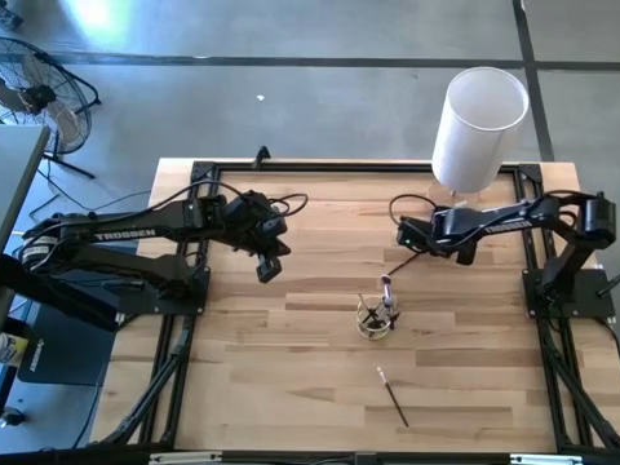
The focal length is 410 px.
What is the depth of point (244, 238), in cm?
82.1
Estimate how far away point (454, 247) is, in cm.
82.2
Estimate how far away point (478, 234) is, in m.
0.799
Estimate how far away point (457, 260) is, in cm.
99.2
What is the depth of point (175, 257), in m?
0.922
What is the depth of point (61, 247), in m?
0.676
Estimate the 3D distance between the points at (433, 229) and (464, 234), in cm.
8.7
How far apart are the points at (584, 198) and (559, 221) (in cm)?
7.3
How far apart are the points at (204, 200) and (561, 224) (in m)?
0.634
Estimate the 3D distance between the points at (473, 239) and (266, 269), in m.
0.415
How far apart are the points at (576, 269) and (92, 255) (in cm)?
94.7
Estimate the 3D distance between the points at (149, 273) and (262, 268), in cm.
24.6
